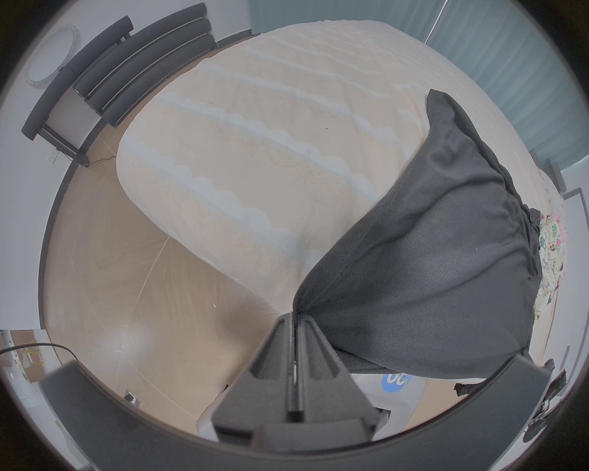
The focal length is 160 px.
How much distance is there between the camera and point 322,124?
137mm

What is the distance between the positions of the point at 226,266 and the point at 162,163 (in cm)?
12.6

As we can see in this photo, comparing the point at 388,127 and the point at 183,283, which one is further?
the point at 183,283

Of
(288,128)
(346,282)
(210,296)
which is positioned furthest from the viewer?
(210,296)

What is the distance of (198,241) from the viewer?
0.13 m

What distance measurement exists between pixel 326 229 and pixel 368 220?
0.114 feet

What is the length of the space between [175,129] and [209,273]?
0.49 m

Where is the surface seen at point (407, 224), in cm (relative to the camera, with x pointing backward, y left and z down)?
(-11.8, -9.7, -0.9)

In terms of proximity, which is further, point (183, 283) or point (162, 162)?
point (183, 283)

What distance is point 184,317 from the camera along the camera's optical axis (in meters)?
0.49

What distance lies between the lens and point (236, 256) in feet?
0.40

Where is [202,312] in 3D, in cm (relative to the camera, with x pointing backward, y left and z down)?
(-49.5, 33.0, 27.8)

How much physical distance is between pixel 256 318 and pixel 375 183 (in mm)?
539

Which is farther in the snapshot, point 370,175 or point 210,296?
point 210,296

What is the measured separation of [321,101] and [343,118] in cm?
3.5

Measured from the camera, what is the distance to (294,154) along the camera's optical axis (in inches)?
5.07

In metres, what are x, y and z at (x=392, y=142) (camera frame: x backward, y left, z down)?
(-0.138, -0.106, -0.099)

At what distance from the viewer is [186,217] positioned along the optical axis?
0.408 feet

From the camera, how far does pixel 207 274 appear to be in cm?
52.0

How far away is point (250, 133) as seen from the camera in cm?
13.2

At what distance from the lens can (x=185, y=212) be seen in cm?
12.4

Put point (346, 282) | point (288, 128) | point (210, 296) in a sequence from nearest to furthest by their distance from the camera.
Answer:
1. point (346, 282)
2. point (288, 128)
3. point (210, 296)

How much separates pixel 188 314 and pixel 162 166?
1.898 feet
